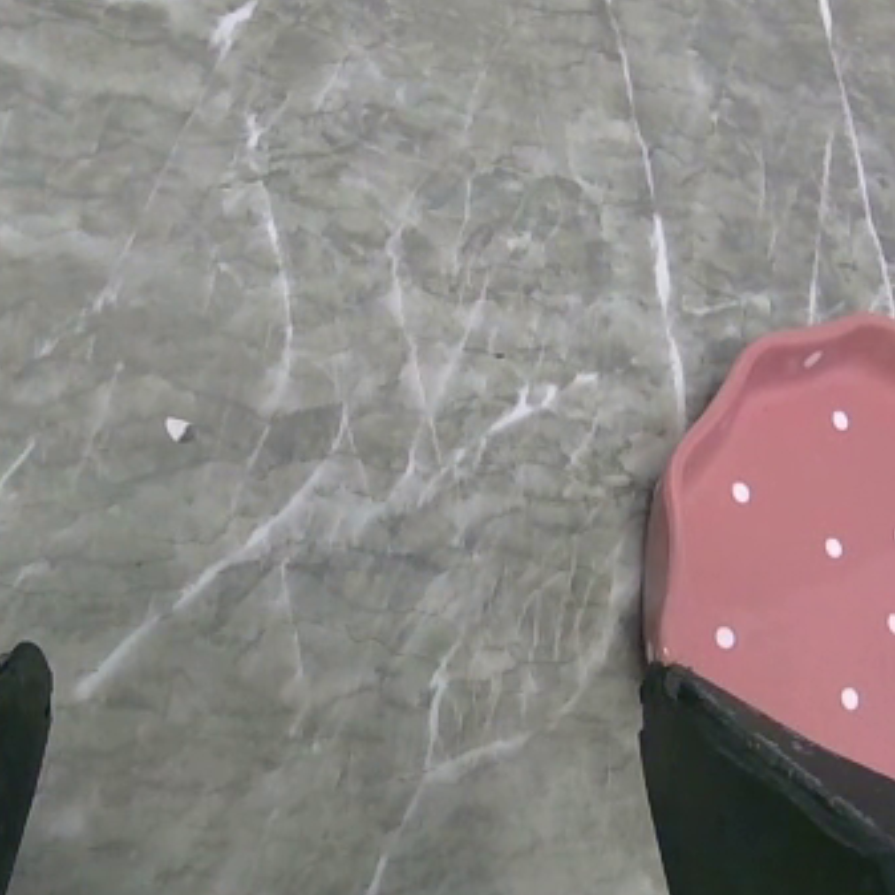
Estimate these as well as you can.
lateral gap from the fingertips to the pink dotted plate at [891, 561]	right by 16 centimeters
the pink dotted plate along-axis offset from the gripper tips	12 centimeters
